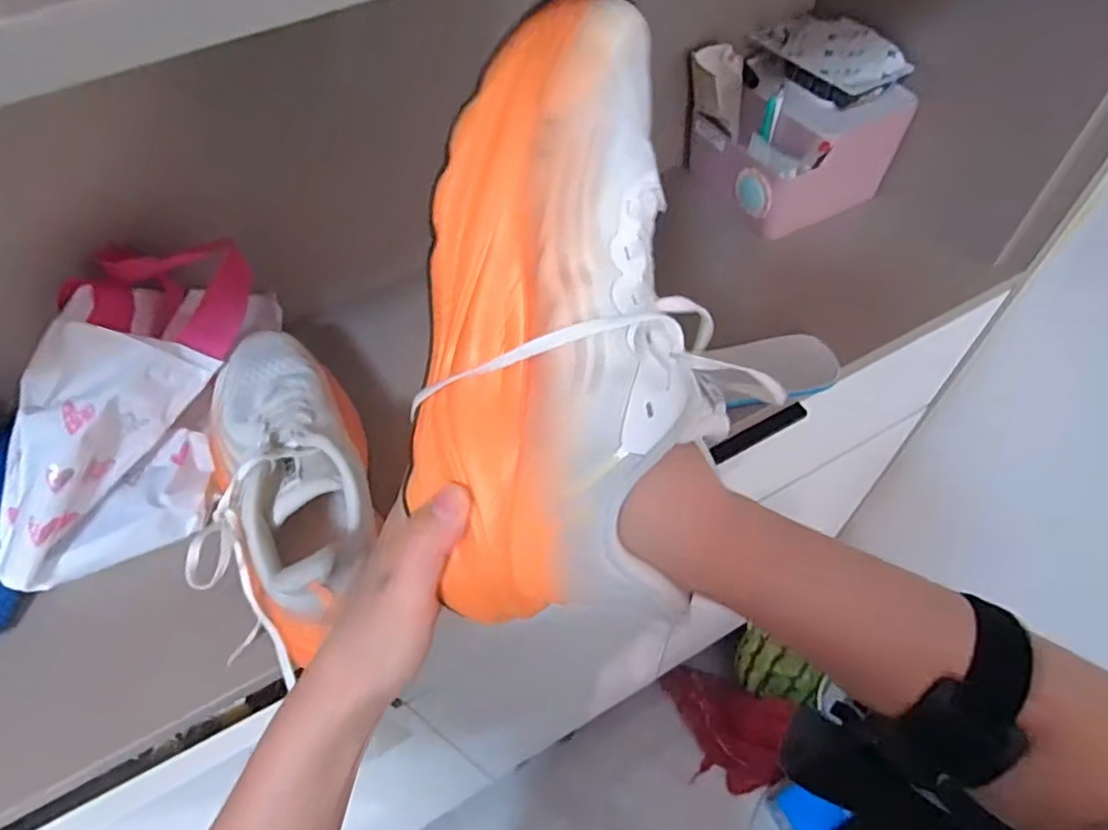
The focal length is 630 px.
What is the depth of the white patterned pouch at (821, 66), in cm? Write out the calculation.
Edge pixels: (749, 37), (913, 69)
Actual span ≈ 15.9 cm
Span in pixels = √((913 - 749)² + (69 - 37)²) = 167 px
Distance = focal length · actual span / span in pixels = 630 · 15.9 / 167 = 60.0 cm
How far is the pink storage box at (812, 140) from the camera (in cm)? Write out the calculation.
Edge pixels: (691, 117), (914, 117)
Actual span ≈ 22.1 cm
Span in pixels = 914 - 691 = 223 px
Distance = focal length · actual span / span in pixels = 630 · 22.1 / 223 = 62.4 cm
